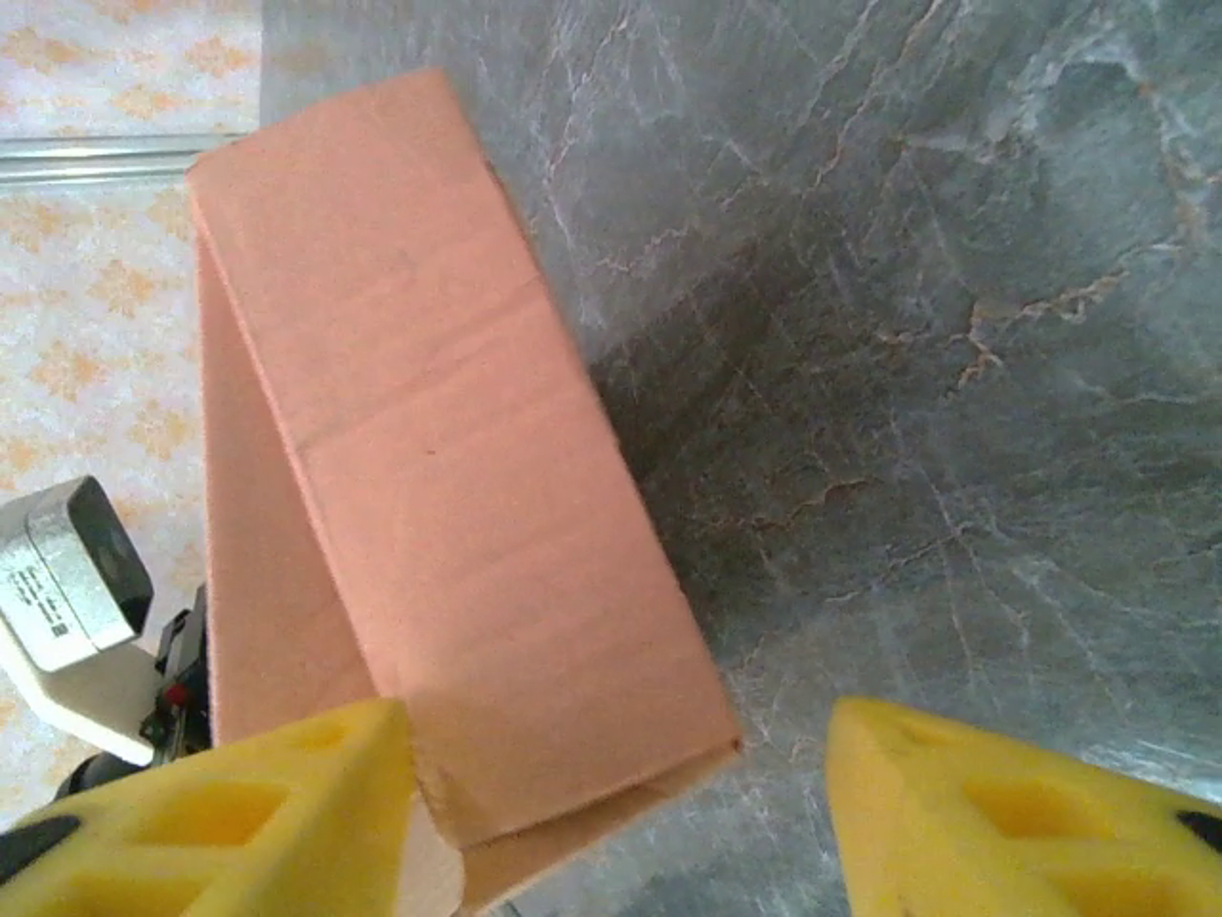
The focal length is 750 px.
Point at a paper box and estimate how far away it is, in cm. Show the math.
Position in the image: (430, 533)
Edge pixels: (227, 148), (539, 872)
Span in the image = sqrt((539 - 227)^2 + (872 - 148)^2) = 788 px
Actual span: about 10.6 cm
Depth = focal length * actual span / span in the image = 750 * 10.6 / 788 = 10.1 cm
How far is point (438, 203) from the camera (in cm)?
10.1
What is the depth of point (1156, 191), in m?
0.088
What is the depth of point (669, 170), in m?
0.170
